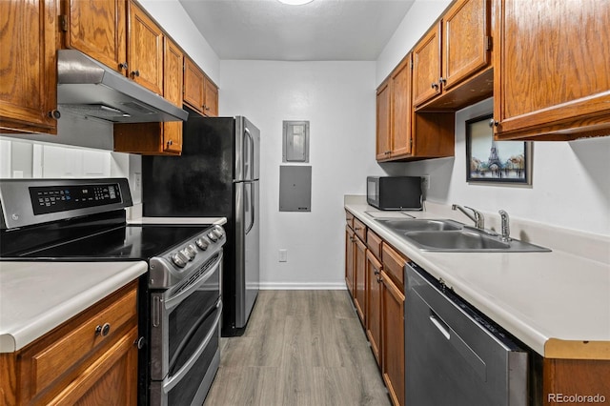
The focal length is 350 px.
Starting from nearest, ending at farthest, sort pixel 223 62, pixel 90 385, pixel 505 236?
pixel 90 385 < pixel 505 236 < pixel 223 62

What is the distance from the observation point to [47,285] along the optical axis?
93cm

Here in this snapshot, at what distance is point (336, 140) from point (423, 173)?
0.99m

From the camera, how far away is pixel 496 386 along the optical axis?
2.44 ft

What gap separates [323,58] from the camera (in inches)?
140

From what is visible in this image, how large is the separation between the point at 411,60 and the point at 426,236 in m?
1.27

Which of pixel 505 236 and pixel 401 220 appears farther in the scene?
pixel 401 220

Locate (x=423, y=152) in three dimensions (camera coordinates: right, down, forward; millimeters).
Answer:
(839, -354, 2473)

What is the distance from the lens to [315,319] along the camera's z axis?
2908mm

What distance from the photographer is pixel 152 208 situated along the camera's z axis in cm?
254

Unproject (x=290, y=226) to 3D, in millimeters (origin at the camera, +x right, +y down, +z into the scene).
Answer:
(-156, 247, 3703)

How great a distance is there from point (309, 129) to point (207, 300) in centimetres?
232

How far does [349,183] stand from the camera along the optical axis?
369 cm

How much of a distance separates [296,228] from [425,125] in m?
1.76

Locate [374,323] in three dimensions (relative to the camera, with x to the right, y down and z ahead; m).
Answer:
(0.43, 0.74, 2.16)

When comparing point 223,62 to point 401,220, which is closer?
point 401,220

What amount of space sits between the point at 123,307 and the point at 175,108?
1.16 meters

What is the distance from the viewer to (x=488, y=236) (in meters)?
1.72

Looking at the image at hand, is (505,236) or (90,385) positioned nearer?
(90,385)

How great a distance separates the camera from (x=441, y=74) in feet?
6.26

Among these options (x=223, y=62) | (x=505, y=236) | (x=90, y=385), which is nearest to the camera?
(x=90, y=385)

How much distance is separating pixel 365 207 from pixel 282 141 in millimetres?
1105

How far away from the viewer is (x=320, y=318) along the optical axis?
293 cm
